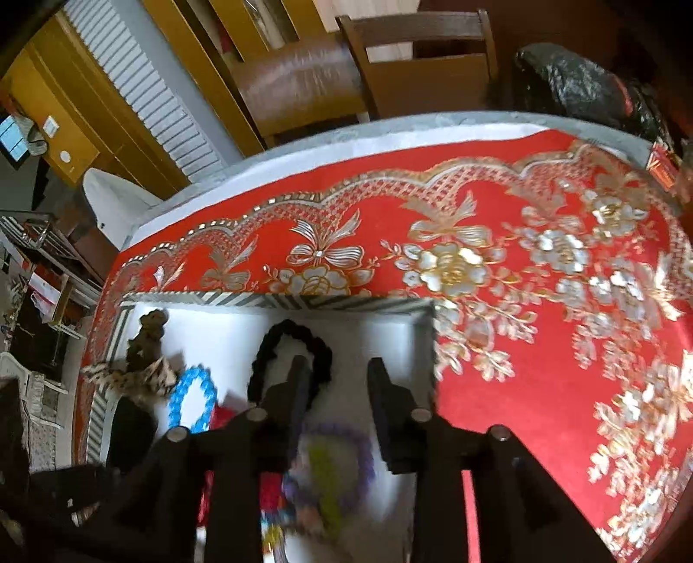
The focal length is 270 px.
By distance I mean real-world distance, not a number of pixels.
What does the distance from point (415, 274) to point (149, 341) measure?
0.257 meters

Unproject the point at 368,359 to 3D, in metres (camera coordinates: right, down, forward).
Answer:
(0.022, 0.041, 0.167)

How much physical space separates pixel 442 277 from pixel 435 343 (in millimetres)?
72

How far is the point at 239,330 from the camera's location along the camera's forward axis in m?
0.208

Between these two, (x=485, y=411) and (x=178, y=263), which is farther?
(x=178, y=263)

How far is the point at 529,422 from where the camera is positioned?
11.7 centimetres

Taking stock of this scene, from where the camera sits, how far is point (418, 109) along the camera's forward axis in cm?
53.3

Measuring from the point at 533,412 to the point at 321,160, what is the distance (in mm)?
331

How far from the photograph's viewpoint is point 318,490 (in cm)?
13.4

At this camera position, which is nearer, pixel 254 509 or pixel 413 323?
pixel 254 509

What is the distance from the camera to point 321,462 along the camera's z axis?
143 millimetres

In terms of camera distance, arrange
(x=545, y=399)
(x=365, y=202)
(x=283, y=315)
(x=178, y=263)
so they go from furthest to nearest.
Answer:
(x=178, y=263) → (x=365, y=202) → (x=283, y=315) → (x=545, y=399)

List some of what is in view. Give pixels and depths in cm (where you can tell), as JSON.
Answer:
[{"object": "wooden chair", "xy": [368, 64]}, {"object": "black scrunchie", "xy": [281, 333], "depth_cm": 18.9}, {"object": "tray", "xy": [276, 299], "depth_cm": 17.6}]

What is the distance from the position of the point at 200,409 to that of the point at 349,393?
127mm

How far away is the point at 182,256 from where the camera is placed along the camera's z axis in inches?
11.65

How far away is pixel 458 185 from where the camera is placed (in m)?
0.218

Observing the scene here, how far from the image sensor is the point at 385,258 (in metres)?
0.204

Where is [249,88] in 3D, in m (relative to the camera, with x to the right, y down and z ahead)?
(-0.246, -0.600, 0.564)
